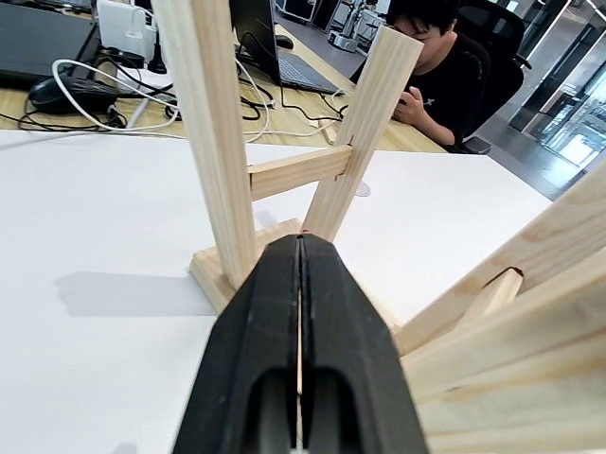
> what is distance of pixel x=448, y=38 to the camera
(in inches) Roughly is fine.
Approximately 34 inches
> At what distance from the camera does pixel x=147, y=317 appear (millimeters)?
Approximately 240 millimeters
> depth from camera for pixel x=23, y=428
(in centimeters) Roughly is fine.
Approximately 17 centimeters
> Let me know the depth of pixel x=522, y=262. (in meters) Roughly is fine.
Approximately 0.15 meters
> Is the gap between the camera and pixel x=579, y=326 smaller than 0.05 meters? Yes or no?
No
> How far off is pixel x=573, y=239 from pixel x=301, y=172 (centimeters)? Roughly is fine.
Approximately 15 centimeters
